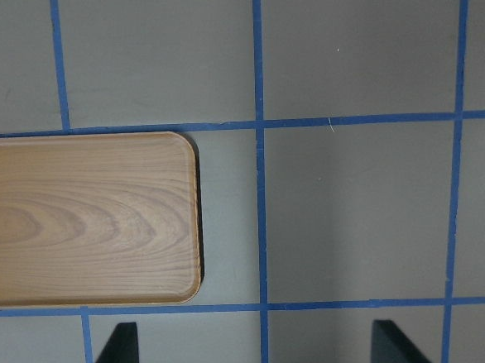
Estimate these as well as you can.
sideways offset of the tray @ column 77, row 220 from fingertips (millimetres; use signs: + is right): -205
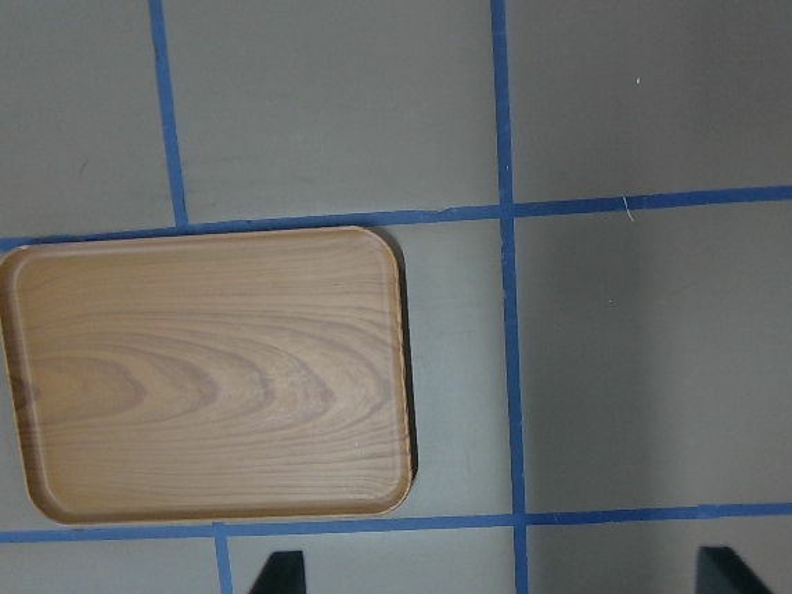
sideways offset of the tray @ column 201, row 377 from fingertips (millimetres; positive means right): -207
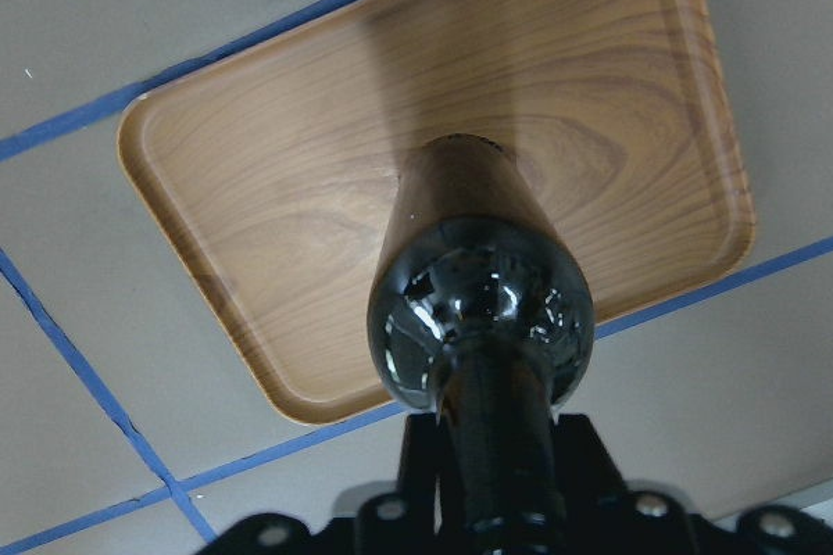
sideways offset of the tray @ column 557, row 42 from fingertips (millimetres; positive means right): 43
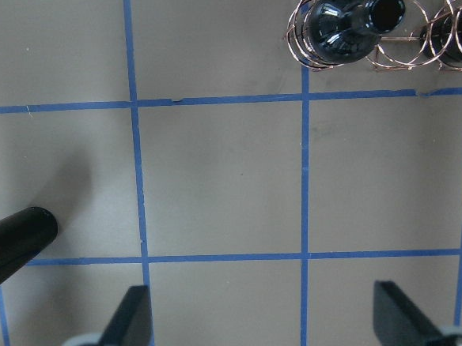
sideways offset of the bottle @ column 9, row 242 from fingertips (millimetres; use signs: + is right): -289
